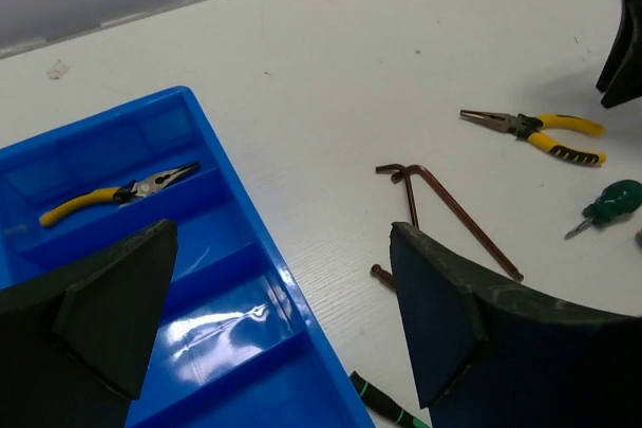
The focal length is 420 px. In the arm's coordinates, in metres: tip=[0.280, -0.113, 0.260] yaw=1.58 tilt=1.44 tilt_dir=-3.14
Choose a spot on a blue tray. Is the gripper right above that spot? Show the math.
Blue tray: at (239, 348)
Going straight down, the gripper lands at: (276, 339)
Gap right in the image ≈ -0.033 m
Gap up in the image ≈ 0.003 m
Image right, in the arm's axes = (cos(yaw), sin(yaw)) = (cos(1.58), sin(1.58)) = (-0.009, 1.000)
Image up, in the arm's axes = (-sin(yaw), cos(yaw)) = (-1.000, -0.009)
Move = gap right × image right + gap up × image up = -0.033 × (-0.009, 1.000) + 0.003 × (-1.000, -0.009) = (-0.003, -0.033) m
New position = tip + move = (0.280, -0.113) + (-0.003, -0.033) = (0.277, -0.146) m
Length of the move = √((-0.003)² + (-0.033)²) = 0.033 m
Lined up (within 0.02 m)? 0.033 ≥ 0.02, so no
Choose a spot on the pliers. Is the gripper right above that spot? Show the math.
Pliers: at (98, 196)
Going straight down, the gripper lands at: (276, 339)
Gap right in the image ≈ -0.185 m
Gap up in the image ≈ 0.144 m
Image right, in the arm's axes = (cos(yaw), sin(yaw)) = (cos(1.58), sin(1.58)) = (-0.009, 1.000)
Image up, in the arm's axes = (-sin(yaw), cos(yaw)) = (-1.000, -0.009)
Move = gap right × image right + gap up × image up = -0.185 × (-0.009, 1.000) + 0.144 × (-1.000, -0.009) = (-0.142, -0.186) m
New position = tip + move = (0.280, -0.113) + (-0.142, -0.186) = (0.138, -0.299) m
Length of the move = √((-0.142)² + (-0.186)²) = 0.234 m
Lined up (within 0.02 m)? 0.234 ≥ 0.02, so no
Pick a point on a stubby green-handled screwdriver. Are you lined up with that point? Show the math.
Stubby green-handled screwdriver: at (622, 198)
Going straight down, the gripper lands at: (276, 339)
Gap right in the image ≈ 0.351 m
Gap up in the image ≈ 0.148 m
Image right, in the arm's axes = (cos(yaw), sin(yaw)) = (cos(1.58), sin(1.58)) = (-0.009, 1.000)
Image up, in the arm's axes = (-sin(yaw), cos(yaw)) = (-1.000, -0.009)
Move = gap right × image right + gap up × image up = 0.351 × (-0.009, 1.000) + 0.148 × (-1.000, -0.009) = (-0.151, 0.350) m
New position = tip + move = (0.280, -0.113) + (-0.151, 0.350) = (0.129, 0.237) m
Length of the move = √((-0.151)² + 0.350²) = 0.381 m
Lined up (within 0.02 m)? 0.381 ≥ 0.02, so no
